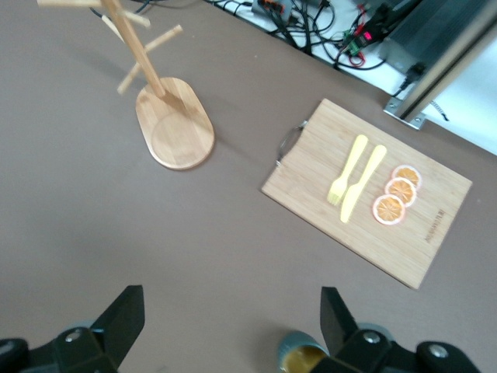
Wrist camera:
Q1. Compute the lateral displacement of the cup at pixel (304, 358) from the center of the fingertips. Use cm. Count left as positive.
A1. -8.9

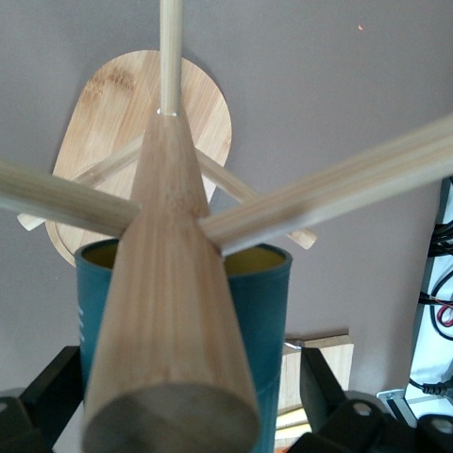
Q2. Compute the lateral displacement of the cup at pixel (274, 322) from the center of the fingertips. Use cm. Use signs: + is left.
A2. -2.9

